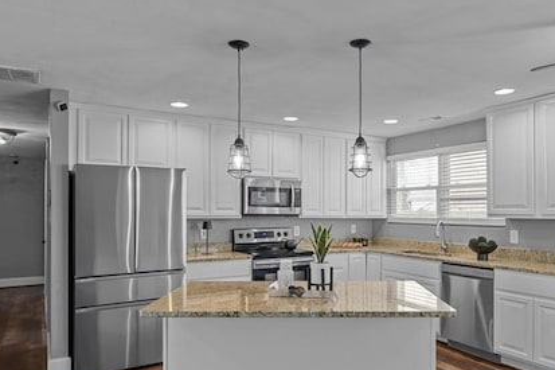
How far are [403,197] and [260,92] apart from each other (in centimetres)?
291

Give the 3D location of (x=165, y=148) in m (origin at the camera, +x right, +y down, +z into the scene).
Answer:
(-1.14, -0.37, 4.94)

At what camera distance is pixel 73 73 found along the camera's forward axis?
144 inches

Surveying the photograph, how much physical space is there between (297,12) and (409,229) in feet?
13.4

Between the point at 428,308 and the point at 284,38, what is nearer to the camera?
the point at 428,308

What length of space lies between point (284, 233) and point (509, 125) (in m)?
2.84

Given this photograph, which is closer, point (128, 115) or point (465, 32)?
point (465, 32)

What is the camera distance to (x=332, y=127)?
563cm

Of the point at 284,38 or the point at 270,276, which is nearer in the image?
the point at 284,38

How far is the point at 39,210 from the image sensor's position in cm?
898

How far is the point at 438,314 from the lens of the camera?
222cm

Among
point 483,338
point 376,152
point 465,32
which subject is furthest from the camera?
point 376,152

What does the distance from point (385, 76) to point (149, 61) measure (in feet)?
5.62

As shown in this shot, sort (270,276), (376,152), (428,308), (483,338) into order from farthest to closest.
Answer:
(376,152)
(270,276)
(483,338)
(428,308)

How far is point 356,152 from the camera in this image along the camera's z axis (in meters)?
3.00

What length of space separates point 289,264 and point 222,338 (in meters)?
0.59

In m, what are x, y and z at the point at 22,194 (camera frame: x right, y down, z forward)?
(-4.67, 0.20, 8.88)

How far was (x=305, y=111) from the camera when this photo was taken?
15.8 ft

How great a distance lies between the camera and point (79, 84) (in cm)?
395

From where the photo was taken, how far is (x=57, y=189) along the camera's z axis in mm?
4095

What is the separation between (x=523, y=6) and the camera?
7.65 feet

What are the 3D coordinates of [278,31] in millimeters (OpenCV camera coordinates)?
(15, -879, 2749)

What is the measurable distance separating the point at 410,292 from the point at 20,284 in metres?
8.30
